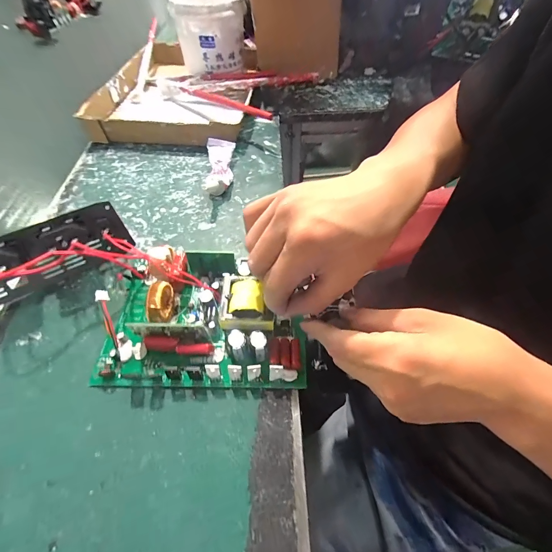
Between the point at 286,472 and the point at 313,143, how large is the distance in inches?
20.29

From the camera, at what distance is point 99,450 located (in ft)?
0.691

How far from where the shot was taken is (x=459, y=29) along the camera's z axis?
1.611 feet

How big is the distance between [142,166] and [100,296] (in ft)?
0.799

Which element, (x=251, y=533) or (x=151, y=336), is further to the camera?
(x=151, y=336)

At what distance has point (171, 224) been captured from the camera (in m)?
0.347

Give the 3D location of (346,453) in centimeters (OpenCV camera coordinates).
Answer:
(9.5, 23.8, 40.1)

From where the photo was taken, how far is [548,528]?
268 mm

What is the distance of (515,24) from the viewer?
0.237 m

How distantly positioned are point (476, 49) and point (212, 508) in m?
0.708

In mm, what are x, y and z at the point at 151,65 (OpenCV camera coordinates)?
(-254, -430, 609)

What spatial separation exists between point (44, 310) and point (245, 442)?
0.731ft

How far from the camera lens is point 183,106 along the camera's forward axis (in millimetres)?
534

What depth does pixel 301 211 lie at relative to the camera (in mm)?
186

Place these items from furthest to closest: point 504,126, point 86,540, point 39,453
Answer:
point 504,126 → point 39,453 → point 86,540

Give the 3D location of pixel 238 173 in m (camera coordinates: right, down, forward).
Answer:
(-0.051, -0.139, 0.405)

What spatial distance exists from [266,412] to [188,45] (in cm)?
59.2

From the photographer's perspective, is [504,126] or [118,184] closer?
[504,126]

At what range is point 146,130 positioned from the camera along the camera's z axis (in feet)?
1.420

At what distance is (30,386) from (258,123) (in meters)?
0.449

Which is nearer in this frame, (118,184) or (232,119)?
(118,184)

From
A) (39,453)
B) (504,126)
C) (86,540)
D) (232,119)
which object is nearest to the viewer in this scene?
(86,540)

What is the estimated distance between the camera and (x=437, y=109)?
30.5 cm
